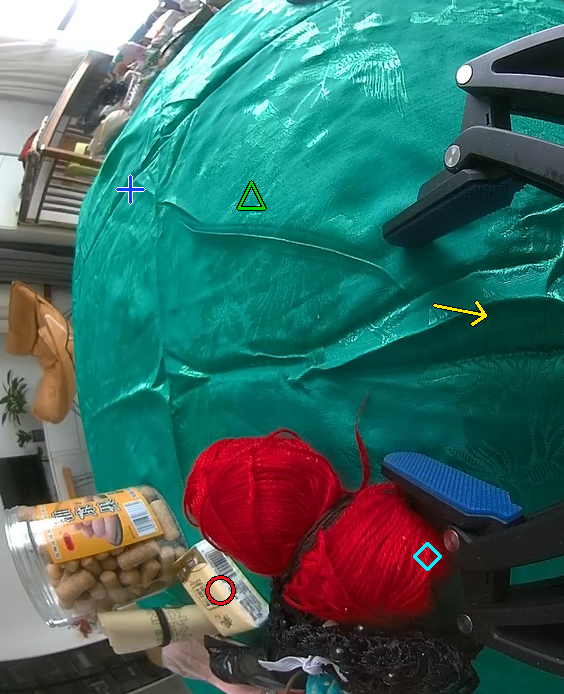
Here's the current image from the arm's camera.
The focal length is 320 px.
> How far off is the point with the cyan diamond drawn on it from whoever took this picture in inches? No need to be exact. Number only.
3
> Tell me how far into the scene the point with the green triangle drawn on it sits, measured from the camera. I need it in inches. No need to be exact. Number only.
6
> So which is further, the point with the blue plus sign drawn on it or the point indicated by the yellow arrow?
point with the blue plus sign drawn on it
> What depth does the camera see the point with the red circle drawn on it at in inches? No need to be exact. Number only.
6
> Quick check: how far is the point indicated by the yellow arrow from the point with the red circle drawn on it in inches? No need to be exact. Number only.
8
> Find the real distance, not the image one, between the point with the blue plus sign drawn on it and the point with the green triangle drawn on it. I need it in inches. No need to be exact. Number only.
9
